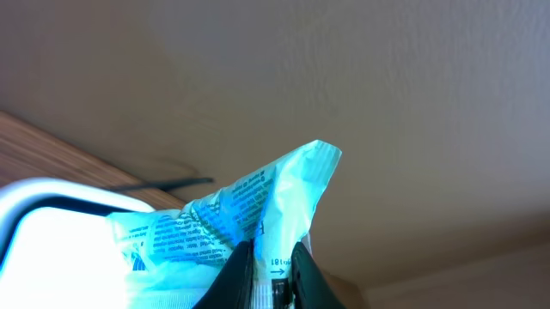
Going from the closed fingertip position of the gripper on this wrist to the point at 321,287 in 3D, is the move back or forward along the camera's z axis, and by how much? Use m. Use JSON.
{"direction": "back", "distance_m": 0.031}

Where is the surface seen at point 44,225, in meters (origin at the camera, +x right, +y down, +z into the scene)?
(-0.105, 0.033, 0.127)

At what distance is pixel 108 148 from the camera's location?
0.249m

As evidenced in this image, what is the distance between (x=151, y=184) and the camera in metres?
0.300

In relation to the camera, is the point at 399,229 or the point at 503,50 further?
the point at 399,229

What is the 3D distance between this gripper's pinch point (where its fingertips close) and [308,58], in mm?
147

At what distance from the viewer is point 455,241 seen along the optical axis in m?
0.561

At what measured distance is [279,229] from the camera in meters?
0.084

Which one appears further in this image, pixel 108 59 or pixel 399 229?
pixel 399 229

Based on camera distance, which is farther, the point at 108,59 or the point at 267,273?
the point at 108,59

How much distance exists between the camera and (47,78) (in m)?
0.190

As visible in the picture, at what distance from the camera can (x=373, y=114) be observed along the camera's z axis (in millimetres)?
247

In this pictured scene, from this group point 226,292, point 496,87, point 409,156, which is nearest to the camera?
point 226,292

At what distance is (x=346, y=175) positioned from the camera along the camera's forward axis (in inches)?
12.59

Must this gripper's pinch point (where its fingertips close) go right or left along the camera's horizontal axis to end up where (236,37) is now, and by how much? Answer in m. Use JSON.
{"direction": "left", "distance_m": 0.023}

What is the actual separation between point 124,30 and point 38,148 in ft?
0.423

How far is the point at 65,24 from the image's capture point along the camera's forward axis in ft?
0.537

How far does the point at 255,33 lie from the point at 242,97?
53mm

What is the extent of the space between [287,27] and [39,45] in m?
0.155

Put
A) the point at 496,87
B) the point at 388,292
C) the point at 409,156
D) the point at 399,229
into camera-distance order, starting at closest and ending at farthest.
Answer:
1. the point at 496,87
2. the point at 409,156
3. the point at 399,229
4. the point at 388,292

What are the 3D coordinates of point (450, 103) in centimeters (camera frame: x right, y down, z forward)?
(15.8, -4.5, 24.6)

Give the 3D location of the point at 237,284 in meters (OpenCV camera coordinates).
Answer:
(-0.008, 0.031, 0.065)

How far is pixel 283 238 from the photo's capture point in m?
0.083

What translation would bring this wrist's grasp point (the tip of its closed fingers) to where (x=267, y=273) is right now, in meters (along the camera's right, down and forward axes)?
(-0.001, 0.000, -0.014)

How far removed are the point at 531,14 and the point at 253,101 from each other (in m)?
0.200

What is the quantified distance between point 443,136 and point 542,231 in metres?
0.513

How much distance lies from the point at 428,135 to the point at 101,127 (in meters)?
0.301
